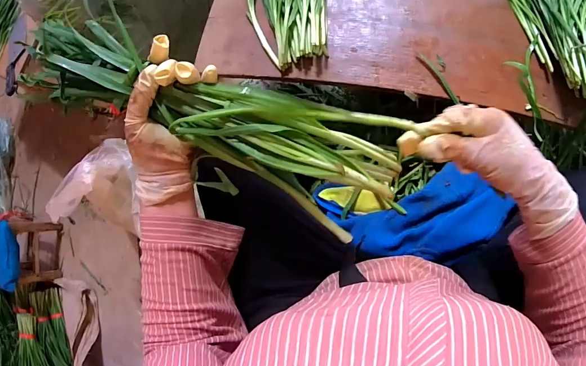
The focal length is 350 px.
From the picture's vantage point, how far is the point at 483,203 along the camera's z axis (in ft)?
1.551

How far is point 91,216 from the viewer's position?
3.337 feet

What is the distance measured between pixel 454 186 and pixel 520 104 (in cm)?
17.3

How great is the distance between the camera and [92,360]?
0.924 metres

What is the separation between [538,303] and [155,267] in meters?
0.395

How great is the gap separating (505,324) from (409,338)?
0.071m

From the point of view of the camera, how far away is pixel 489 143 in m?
0.263

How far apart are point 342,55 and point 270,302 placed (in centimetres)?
38.0

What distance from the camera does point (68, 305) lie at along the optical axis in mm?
985

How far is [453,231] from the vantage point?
1.573ft

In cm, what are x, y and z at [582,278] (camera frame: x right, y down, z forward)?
(26.2, 8.7, 22.5)

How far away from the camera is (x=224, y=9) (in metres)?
0.557

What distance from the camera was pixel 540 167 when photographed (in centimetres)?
24.4

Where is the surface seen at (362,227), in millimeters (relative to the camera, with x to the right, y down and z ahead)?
(111, 73, 548)

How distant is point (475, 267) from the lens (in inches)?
15.74

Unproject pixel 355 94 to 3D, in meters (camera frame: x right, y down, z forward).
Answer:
(0.123, -0.180, 0.675)
